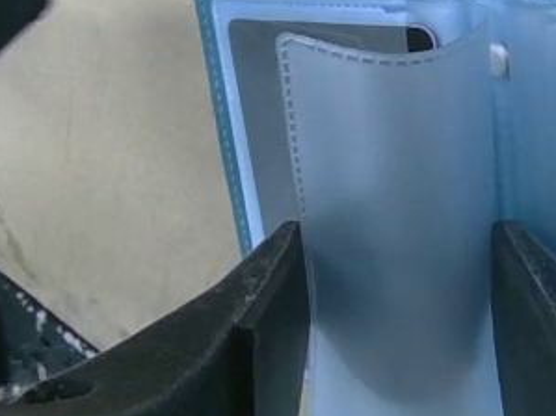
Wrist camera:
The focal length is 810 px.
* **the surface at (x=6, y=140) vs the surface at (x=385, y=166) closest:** surface at (x=385, y=166)
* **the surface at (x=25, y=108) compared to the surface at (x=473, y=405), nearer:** surface at (x=473, y=405)
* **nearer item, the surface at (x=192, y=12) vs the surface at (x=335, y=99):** surface at (x=335, y=99)
